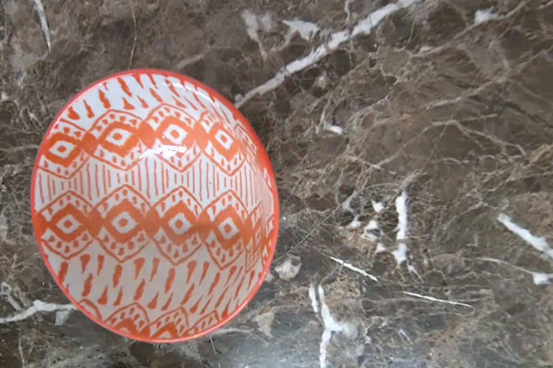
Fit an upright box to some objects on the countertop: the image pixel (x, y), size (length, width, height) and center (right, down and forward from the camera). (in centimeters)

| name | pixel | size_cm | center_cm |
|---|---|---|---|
| orange patterned bowl | [155, 204] | [11.7, 11.2, 5.2] | [-5.8, 1.1, 19.3] |

